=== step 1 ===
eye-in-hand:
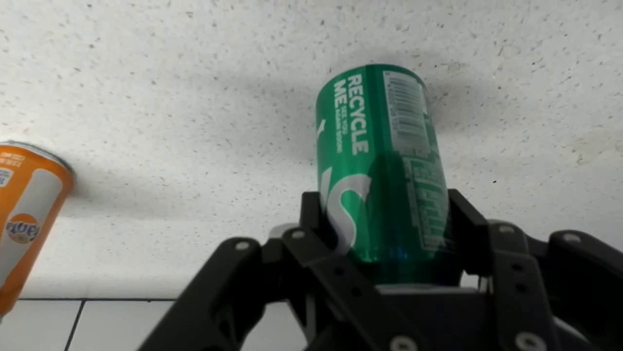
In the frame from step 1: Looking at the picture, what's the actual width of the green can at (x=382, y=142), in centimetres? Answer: 5.3 cm
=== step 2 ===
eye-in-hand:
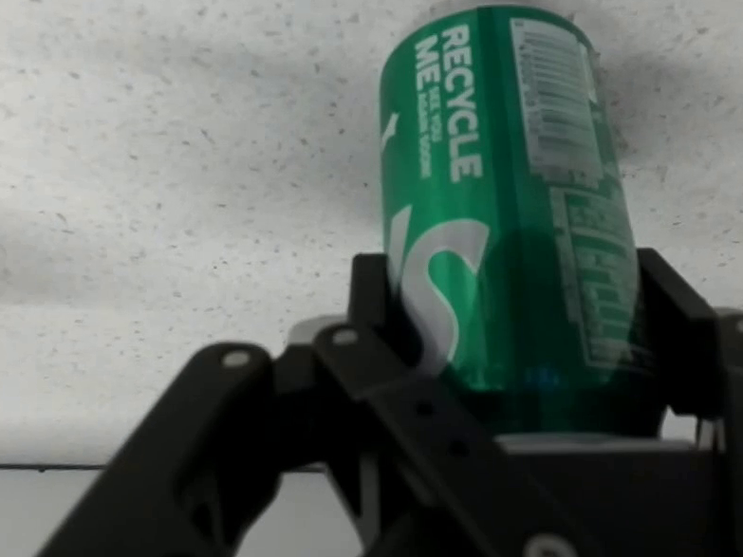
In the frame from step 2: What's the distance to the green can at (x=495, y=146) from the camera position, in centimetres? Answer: 14.6 cm
